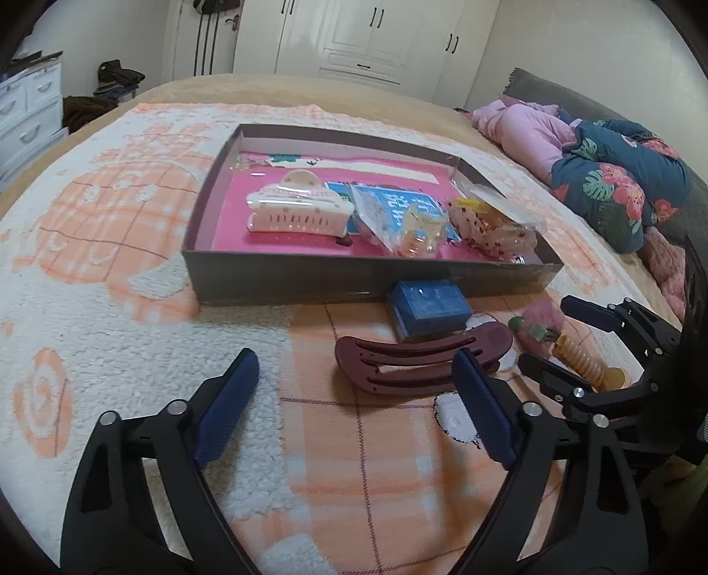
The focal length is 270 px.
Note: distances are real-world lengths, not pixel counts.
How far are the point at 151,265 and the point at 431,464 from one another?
0.194m

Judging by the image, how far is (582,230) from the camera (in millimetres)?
425

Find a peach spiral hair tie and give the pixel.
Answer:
(582, 363)

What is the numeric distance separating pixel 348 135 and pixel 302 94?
0.519m

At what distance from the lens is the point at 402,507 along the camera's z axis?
84mm

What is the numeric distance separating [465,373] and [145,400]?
5.47 inches

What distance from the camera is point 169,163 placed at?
0.227 metres

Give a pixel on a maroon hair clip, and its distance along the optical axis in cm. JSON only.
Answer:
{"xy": [420, 361], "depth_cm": 13.3}

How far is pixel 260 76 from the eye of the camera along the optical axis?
3.267ft

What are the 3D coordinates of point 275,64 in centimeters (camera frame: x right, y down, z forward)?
(-69.3, -191.5, 176.9)

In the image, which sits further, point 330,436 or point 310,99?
point 310,99

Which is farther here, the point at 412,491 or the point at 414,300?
the point at 414,300

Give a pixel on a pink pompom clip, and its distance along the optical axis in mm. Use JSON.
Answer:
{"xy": [542, 323], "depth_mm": 150}

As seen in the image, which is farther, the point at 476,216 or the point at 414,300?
the point at 476,216

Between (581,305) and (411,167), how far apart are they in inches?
10.43

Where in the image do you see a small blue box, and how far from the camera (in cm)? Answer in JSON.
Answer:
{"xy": [427, 310], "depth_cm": 14.0}

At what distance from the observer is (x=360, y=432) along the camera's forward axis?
10.7 cm

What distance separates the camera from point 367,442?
0.104 m

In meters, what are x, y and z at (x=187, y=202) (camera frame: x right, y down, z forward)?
(-0.139, -0.066, 0.191)

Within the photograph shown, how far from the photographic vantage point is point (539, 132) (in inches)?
25.56

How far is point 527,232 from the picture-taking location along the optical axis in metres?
0.191

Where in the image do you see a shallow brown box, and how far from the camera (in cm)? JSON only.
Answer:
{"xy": [363, 277], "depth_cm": 14.6}
